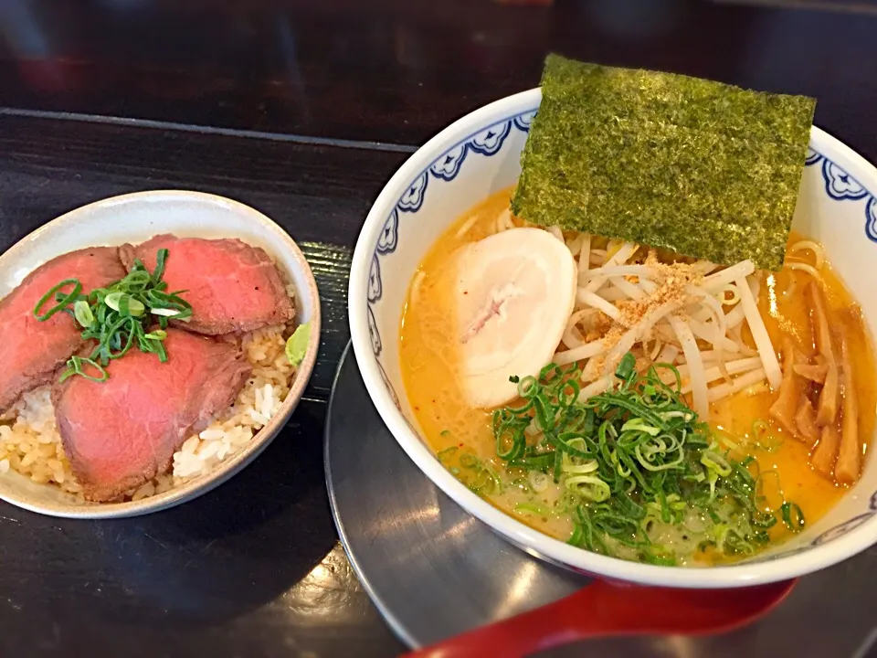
How far from the camera would you say the nori seaweed sheet is?
(A) 8.5 cm (B) 38.8 cm (C) 82.8 cm (D) 18.2 cm
-> (B)
How far from the camera would you say the slice of chashu pork is?
(A) 77.1 cm (B) 37.8 cm (C) 54.0 cm
-> (B)
How long is it, the nori seaweed sheet?
(A) 9.9 cm (B) 6.0 cm
-> (A)
